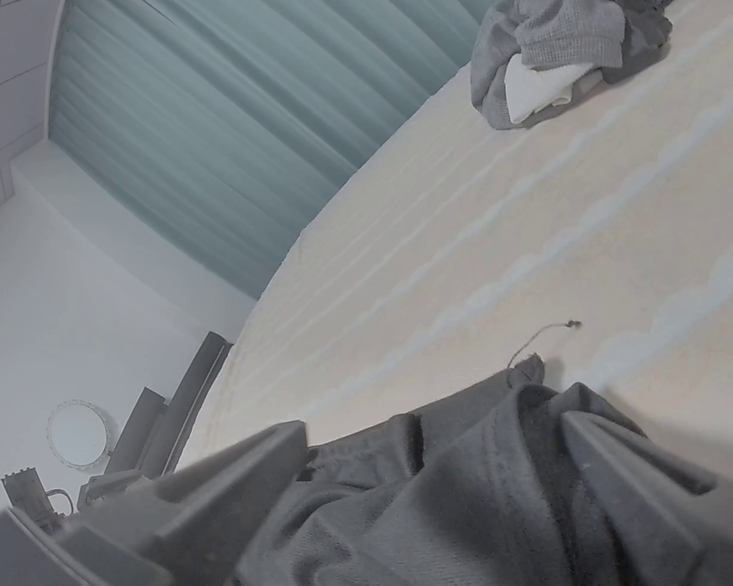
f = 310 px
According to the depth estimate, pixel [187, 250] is 2.49 meters from the camera.
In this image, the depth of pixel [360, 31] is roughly 1.14 meters.
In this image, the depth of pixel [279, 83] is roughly 1.41 meters.
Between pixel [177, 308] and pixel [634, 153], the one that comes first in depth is pixel [634, 153].
